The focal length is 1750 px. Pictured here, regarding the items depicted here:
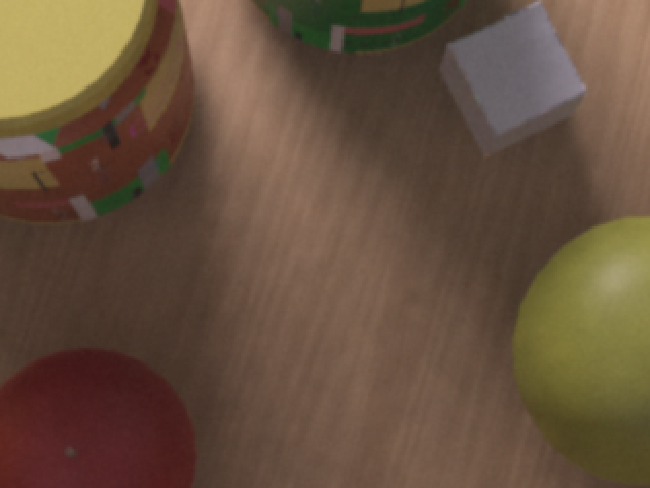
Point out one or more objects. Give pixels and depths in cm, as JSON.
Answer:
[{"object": "block", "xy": [513, 79], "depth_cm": 55.1}, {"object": "jar", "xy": [13, 17], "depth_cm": 45.3}]

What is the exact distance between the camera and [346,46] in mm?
572

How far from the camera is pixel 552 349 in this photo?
0.509 m

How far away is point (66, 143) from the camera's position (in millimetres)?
468

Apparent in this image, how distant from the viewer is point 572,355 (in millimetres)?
503

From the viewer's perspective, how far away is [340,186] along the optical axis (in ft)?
1.898

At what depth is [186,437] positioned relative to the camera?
524mm
